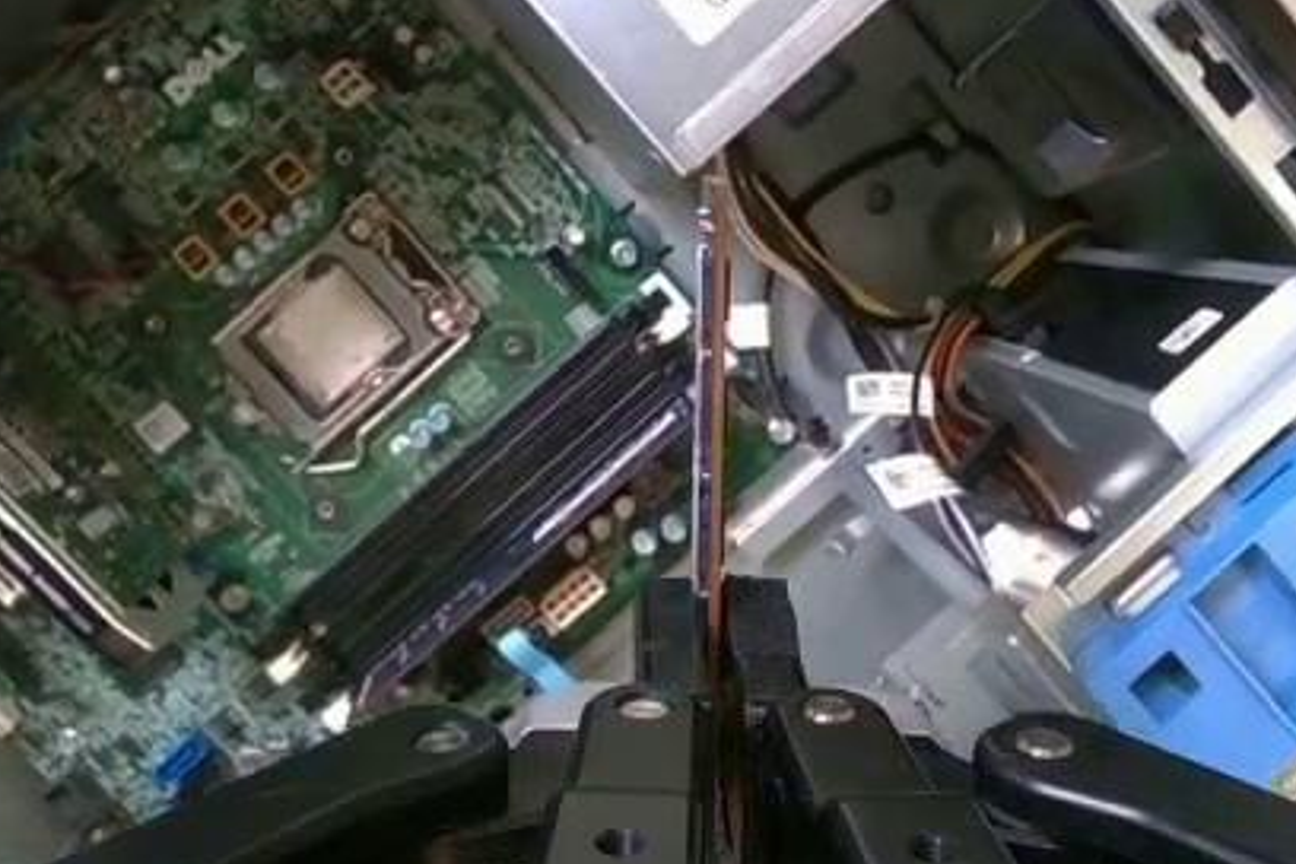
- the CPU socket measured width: 6.8cm
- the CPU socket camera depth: 37.1cm
